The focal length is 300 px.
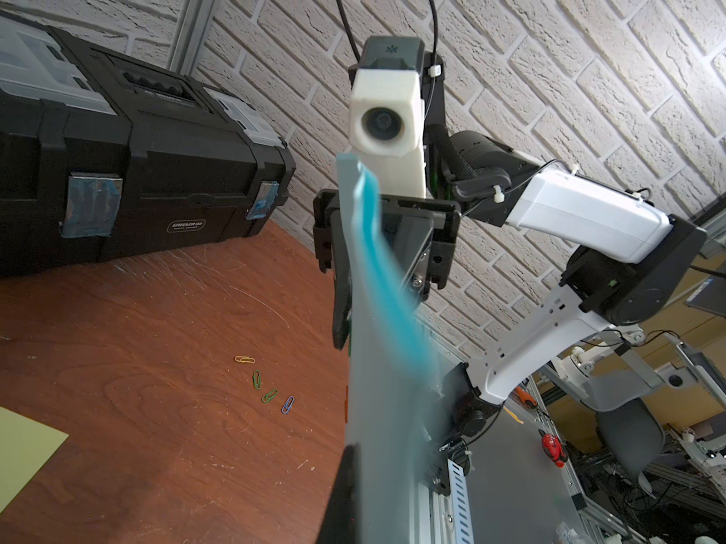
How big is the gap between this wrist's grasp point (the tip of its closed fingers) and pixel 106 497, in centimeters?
30.0

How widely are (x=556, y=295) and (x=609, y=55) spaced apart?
41.7 centimetres

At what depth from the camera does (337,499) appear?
0.070m

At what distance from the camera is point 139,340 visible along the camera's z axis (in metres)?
0.356

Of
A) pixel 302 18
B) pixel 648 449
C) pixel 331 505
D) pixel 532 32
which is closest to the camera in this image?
pixel 331 505

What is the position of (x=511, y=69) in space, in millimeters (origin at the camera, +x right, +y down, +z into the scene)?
(265, -338, 555)

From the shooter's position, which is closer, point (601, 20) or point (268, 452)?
point (268, 452)

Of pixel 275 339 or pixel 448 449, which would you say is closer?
pixel 275 339

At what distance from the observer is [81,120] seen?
28.0 cm

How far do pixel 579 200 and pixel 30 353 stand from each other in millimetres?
557

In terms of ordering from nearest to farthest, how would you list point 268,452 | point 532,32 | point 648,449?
point 268,452 < point 532,32 < point 648,449

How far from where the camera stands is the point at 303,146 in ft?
2.199

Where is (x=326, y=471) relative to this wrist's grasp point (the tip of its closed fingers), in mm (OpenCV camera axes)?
(-47, 188, 295)

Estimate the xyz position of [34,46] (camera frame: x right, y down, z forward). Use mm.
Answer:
(-318, -205, 302)

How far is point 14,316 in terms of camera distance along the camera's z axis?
0.300 metres

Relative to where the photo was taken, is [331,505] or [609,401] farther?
[609,401]

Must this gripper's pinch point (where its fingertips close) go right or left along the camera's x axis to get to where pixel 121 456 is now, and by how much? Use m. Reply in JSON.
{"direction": "left", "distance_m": 0.224}

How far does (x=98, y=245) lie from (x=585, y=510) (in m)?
1.033

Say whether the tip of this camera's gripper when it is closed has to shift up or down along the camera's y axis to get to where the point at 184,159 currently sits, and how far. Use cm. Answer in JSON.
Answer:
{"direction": "up", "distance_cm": 17.9}

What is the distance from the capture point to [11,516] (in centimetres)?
22.0

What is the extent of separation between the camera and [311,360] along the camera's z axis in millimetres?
497

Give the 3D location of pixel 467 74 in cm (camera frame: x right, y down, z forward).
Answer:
(19.1, -33.8, 56.9)

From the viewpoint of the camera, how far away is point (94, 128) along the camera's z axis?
0.287m

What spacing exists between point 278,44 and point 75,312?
21.56 inches

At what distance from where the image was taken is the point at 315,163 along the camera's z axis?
0.680 m

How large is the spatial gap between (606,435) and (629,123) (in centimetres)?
144.7

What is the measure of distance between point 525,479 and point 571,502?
16.2 cm
